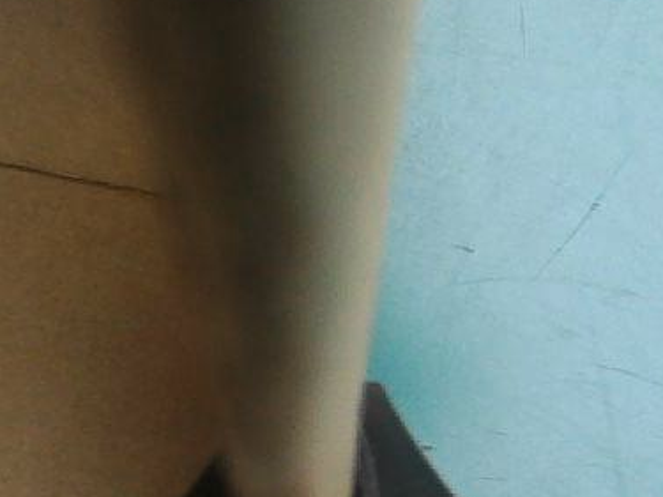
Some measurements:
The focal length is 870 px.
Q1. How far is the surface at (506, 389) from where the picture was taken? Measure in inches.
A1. 9.4 in

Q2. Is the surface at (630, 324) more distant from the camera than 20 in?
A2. No

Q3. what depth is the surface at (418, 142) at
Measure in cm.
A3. 23.9 cm

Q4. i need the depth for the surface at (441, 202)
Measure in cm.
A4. 23.9 cm

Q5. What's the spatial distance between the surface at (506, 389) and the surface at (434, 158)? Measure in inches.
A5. 2.6 in

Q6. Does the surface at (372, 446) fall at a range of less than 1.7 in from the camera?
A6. No

